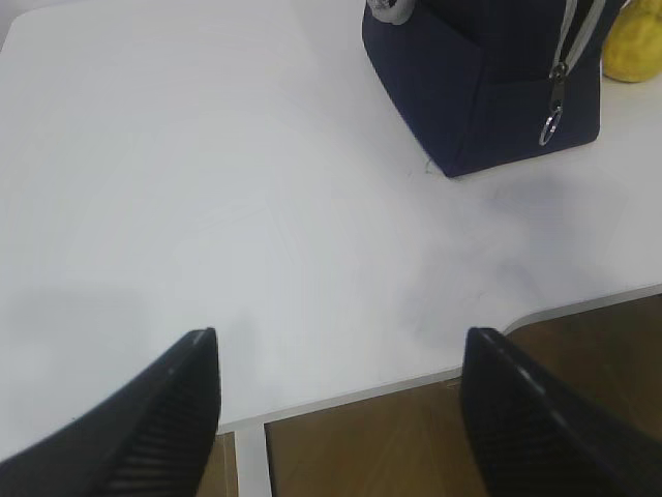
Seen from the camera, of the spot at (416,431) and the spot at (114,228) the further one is the spot at (416,431).
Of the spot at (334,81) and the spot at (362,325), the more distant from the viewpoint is the spot at (334,81).
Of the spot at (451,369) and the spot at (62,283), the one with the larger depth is the spot at (62,283).
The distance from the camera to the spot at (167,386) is 3.5 in.
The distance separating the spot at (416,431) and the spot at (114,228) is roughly 31.1 in.
